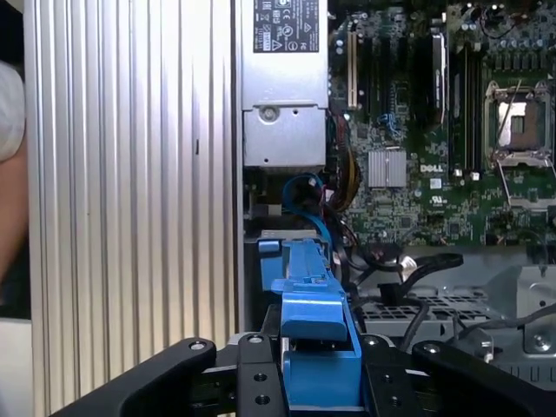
How far away does the spot at (x=400, y=187) sit from the point where this was shot, in meters? Reply in plain English.
Answer: The depth is 0.404 metres.
camera to the spot at (x=270, y=49) longer than camera to the spot at (x=379, y=254)? True or false?
Answer: False.
distance camera the spot at (x=79, y=123)
Measure in meters. Reply in plain English.
Answer: About 0.429 metres.
